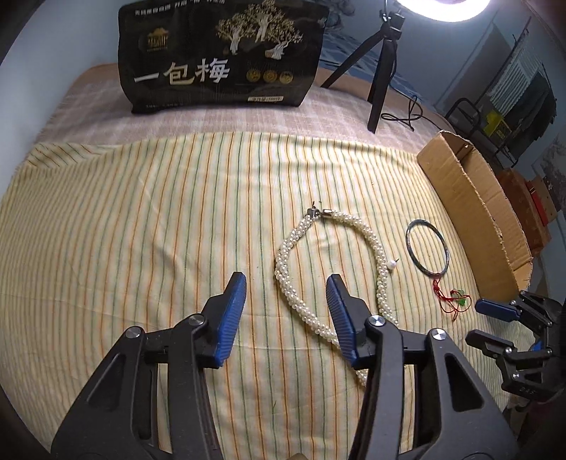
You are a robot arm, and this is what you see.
Of the two, pixel <304, 340> and pixel <256, 143>, the one nearest the camera is pixel <304, 340>.
Along the camera's viewing axis, pixel <136, 74> is 15.6 cm out.
Going straight from pixel <229, 136> to pixel <373, 208> covers 16.2 cm.
Between pixel <229, 136> and pixel <349, 95>, the one that comes first in depth is pixel <229, 136>.
The picture puts pixel <373, 208> at a depth of 20.6 cm.
The distance from the camera to pixel <361, 318> is 7.8 cm.
Straight-line distance, pixel <136, 74> to pixel <349, 95>: 34.4 cm.
Measured in 3D, the distance from pixel <361, 318> to pixel <256, 143> is 18.5 cm.
